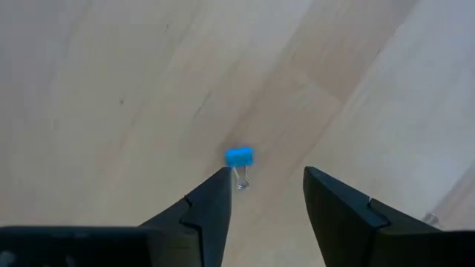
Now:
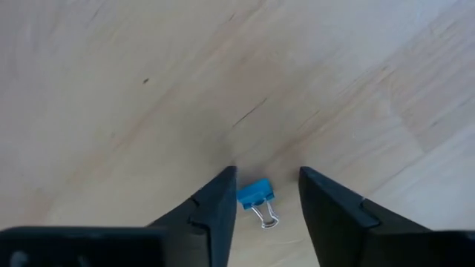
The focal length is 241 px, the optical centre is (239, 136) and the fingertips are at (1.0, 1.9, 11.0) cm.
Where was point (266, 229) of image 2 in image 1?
[241, 190]
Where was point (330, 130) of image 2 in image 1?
[264, 104]
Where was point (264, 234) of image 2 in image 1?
[240, 193]
